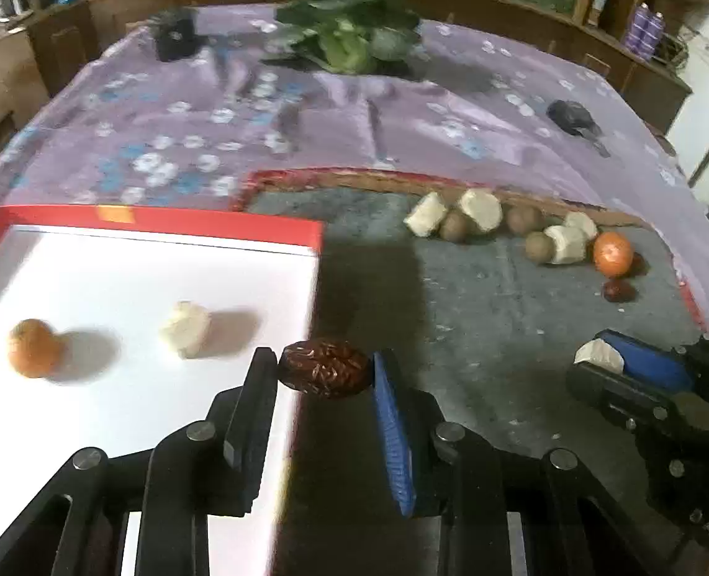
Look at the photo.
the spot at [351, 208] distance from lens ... 25.3 cm.
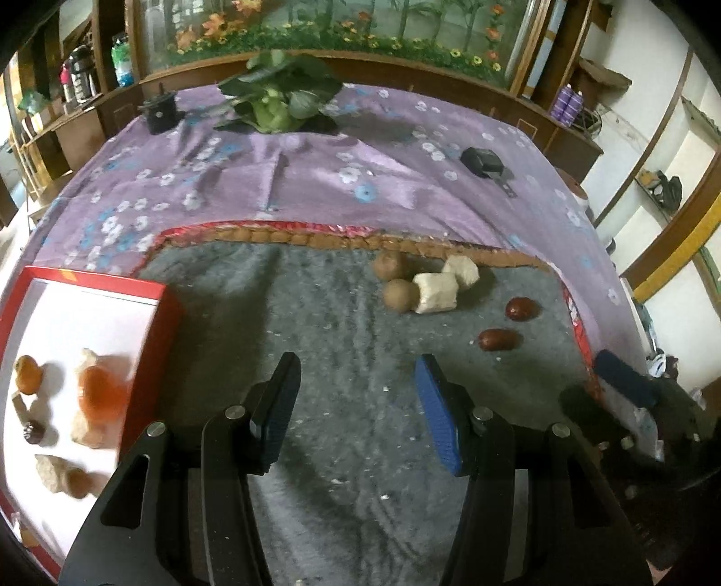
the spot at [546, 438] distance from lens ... 6.1 cm.
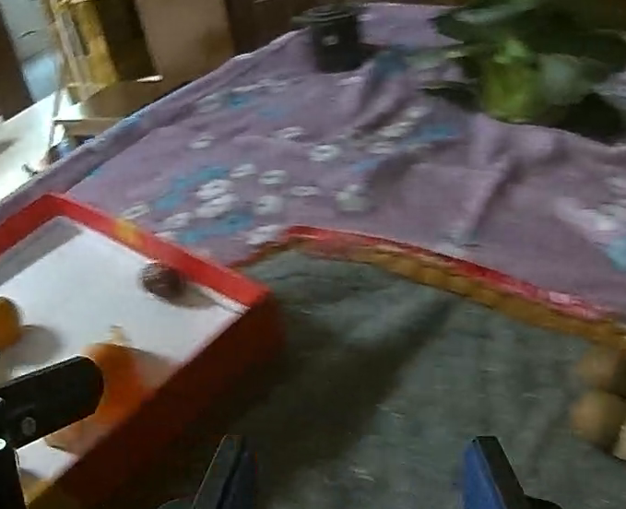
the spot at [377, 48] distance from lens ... 57.9 cm.
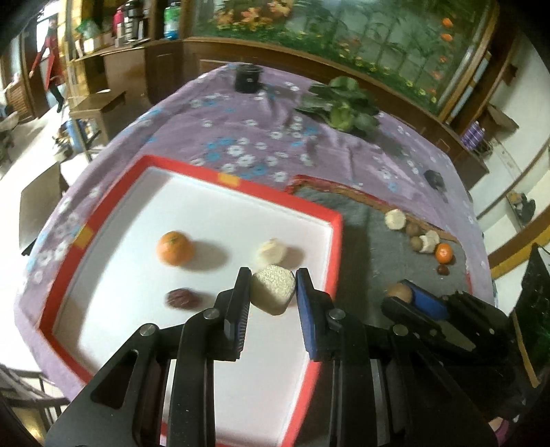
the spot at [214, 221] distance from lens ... 22.7 cm.
